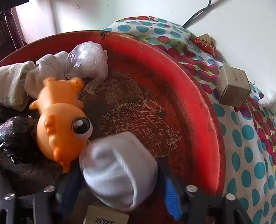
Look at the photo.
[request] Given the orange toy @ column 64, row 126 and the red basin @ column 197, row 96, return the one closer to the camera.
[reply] orange toy
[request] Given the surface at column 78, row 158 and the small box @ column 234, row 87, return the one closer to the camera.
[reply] surface at column 78, row 158
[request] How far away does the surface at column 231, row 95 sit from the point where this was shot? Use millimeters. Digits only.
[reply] 179
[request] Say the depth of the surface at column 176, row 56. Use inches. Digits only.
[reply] 9.9
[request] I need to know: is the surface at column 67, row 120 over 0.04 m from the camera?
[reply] Yes
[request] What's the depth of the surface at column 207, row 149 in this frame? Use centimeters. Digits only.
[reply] 12.4
